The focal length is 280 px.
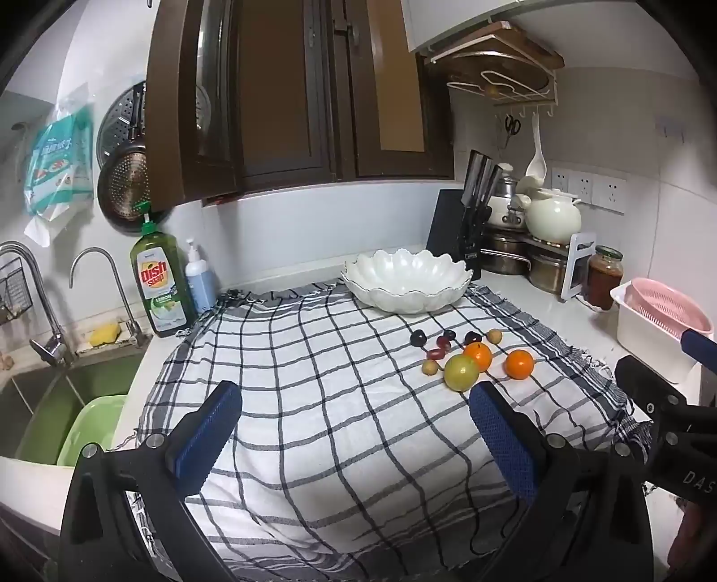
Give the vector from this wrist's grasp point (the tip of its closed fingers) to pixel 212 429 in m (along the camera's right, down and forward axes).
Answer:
(-0.049, 0.009, -0.051)

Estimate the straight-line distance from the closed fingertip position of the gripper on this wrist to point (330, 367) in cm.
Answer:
28.4

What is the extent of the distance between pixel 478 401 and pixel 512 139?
83.8 centimetres

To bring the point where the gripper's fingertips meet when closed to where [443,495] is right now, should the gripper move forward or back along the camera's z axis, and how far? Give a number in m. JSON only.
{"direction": "forward", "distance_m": 0.078}

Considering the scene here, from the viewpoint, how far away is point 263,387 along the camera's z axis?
37.0 cm

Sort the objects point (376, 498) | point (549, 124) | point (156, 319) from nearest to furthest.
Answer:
point (376, 498)
point (156, 319)
point (549, 124)

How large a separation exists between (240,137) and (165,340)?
0.571 m

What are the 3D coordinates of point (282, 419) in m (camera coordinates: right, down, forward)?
(-0.091, 0.144, 0.315)

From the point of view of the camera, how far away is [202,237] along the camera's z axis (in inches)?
22.32

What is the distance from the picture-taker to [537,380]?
0.329 metres

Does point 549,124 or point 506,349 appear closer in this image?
point 506,349

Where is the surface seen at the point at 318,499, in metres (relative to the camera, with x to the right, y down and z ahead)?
(-0.035, 0.188, 0.216)

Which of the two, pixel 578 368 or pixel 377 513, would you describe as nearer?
pixel 377 513

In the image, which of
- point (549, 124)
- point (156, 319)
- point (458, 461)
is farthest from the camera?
point (549, 124)

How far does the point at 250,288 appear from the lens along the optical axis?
2.126ft

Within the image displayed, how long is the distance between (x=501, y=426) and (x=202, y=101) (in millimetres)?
705

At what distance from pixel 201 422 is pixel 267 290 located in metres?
0.616

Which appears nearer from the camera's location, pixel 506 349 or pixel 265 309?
pixel 506 349

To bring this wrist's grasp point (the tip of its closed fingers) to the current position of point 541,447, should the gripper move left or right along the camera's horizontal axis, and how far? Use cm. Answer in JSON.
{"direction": "right", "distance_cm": 5.6}

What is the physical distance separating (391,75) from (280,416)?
0.923 meters

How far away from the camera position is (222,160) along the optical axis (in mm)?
449

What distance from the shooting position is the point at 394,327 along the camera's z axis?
0.498m

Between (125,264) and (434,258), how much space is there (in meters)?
0.792

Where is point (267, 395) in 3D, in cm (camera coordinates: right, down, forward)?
(-12.2, 12.6, 35.6)

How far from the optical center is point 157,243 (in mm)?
445

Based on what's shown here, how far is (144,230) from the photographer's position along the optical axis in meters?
0.438

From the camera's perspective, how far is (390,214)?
728 mm
